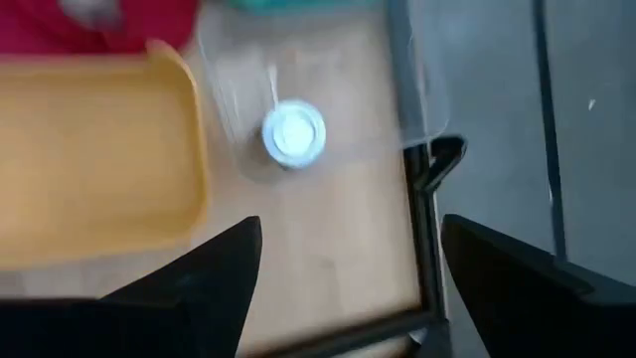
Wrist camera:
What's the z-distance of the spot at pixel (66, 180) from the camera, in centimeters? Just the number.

29

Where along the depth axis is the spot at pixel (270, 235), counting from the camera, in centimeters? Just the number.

34

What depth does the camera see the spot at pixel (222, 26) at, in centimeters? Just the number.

32

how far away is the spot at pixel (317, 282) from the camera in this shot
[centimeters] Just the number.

36

